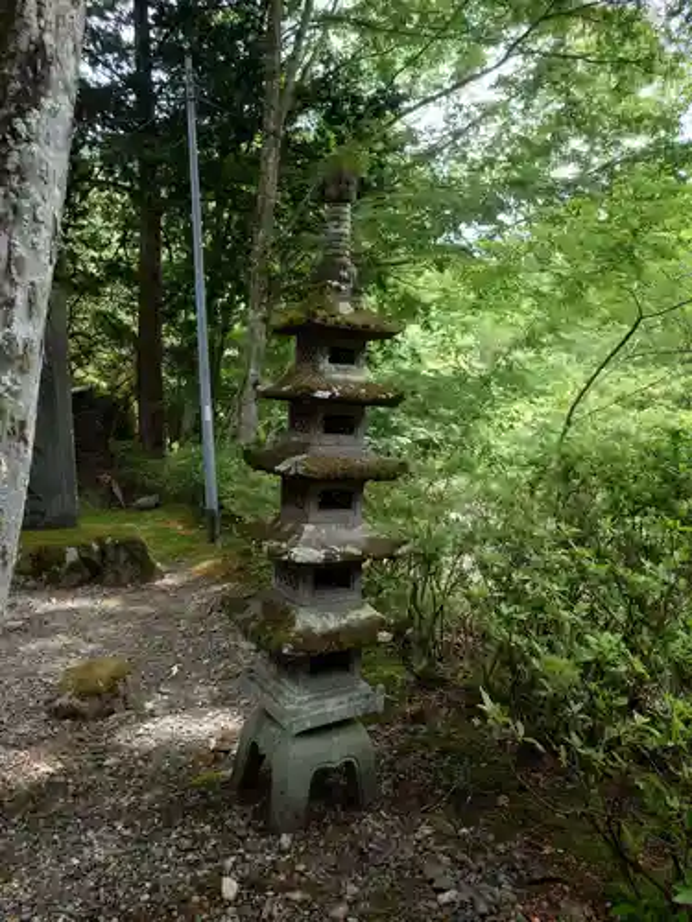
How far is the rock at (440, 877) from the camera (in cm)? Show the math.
Edge pixels: (428, 859), (445, 891)
Real span ≈ 15.6 cm
Apparent span = √((445 − 428)² + (891 − 859)²) = 36 px
Focal length ≈ 630 px
Distance = focal length × real span ÷ apparent span = 630 × 15.6 ÷ 36 = 273.0 cm
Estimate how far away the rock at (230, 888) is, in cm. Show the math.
Edge pixels: (229, 875), (229, 901)
Real span ≈ 11.1 cm
Apparent span = 901 − 875 = 26 px
Distance = focal length × real span ÷ apparent span = 630 × 11.1 ÷ 26 = 269.0 cm
